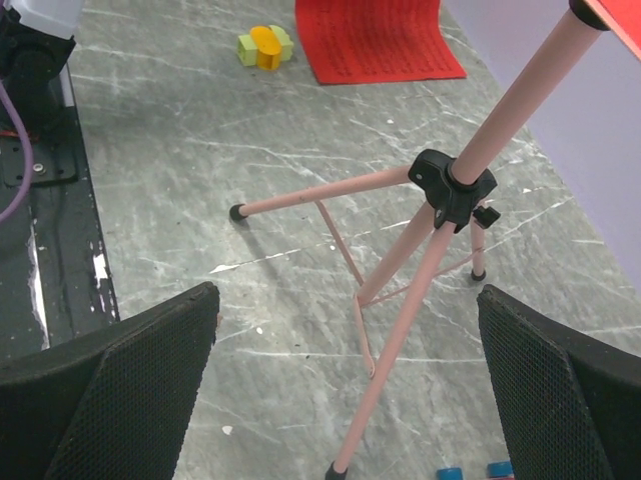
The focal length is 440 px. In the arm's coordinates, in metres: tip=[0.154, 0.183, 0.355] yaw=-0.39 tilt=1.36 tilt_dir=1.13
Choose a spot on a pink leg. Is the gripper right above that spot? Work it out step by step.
Pink leg: at (441, 237)
Going straight down, the gripper lands at: (269, 409)
Gap right in the picture ≈ 0.091 m
Gap up in the picture ≈ 0.089 m
Picture right, in the arm's axes = (cos(yaw), sin(yaw)) = (cos(-0.39), sin(-0.39)) = (0.925, -0.380)
Picture up, in the arm's axes = (-sin(yaw), cos(yaw)) = (0.380, 0.925)
Move = gap right * picture right + gap up * picture up = 0.091 * (0.925, -0.380) + 0.089 * (0.380, 0.925) = (0.118, 0.048) m
Goal = tip + move = (0.154, 0.183) + (0.118, 0.048) = (0.272, 0.231) m
Length of the move = sqrt(0.118^2 + 0.048^2) = 0.127 m
Lined up (within 0.02 m)? 0.127 >= 0.02, so no
